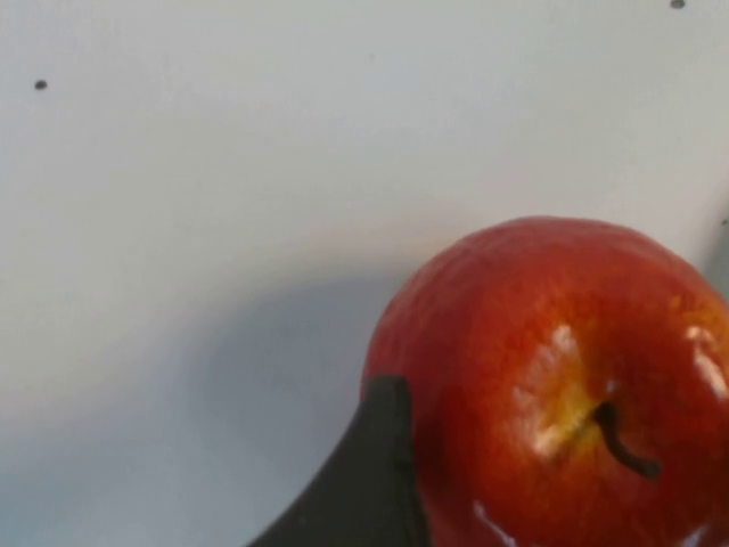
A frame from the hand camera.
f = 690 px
The 3D distance between the spot at column 336, row 385 and the spot at column 185, row 176 comes to 7.2 cm.
The 3D distance between the spot at column 473, row 106 and the spot at column 657, row 146 comes to 5.6 cm.
The 3D distance between the spot at column 605, row 523 and the spot at column 27, row 468 comes to 15.0 cm.
